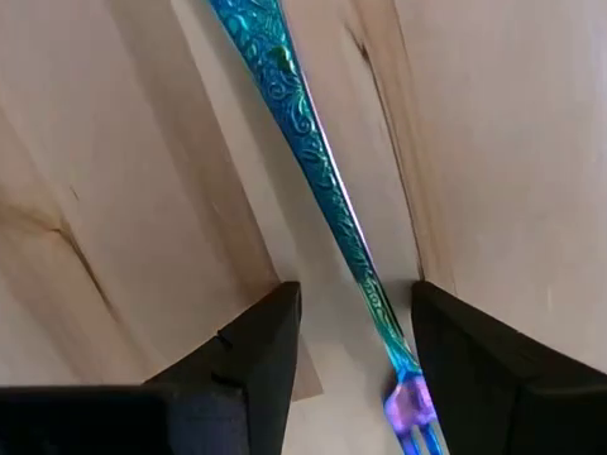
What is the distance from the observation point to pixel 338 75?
90 millimetres

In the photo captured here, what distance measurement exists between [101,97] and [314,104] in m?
0.047

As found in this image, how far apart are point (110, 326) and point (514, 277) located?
110 mm

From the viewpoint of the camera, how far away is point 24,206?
10.1cm

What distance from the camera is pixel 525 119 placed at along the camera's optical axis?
94 millimetres

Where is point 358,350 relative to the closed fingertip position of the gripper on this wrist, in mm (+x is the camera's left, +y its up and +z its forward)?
(-1, -16, 7)

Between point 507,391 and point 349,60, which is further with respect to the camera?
point 349,60

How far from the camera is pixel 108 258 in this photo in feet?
0.353

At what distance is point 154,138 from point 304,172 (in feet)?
0.114

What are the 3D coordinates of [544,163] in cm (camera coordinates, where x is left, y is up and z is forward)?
(-5.9, 1.6, 9.8)

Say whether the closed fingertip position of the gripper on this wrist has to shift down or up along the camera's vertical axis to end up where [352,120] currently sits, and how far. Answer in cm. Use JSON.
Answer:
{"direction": "up", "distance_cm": 4.3}

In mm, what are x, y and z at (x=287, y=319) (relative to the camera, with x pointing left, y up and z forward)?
(3, -19, 86)

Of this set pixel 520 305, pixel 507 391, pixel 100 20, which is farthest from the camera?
pixel 520 305

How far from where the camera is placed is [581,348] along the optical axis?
111mm

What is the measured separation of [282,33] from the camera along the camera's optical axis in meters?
0.083

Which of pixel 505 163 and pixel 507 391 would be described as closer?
pixel 507 391

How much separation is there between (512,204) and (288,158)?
0.057 meters

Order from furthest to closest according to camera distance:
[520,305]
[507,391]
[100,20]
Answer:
[520,305] > [100,20] > [507,391]

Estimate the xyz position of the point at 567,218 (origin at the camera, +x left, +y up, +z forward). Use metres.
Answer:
(-0.068, 0.002, 0.103)

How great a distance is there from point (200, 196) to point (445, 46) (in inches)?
2.58

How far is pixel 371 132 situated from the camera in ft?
0.309

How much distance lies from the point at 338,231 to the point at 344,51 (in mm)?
40

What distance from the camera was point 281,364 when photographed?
3.18 inches

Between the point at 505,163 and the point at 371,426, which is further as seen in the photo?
the point at 371,426

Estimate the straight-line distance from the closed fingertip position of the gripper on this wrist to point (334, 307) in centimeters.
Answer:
0.7

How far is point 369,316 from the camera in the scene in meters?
0.111

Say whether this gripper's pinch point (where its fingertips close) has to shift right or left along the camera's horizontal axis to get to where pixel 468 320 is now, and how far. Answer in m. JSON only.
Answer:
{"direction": "right", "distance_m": 0.018}
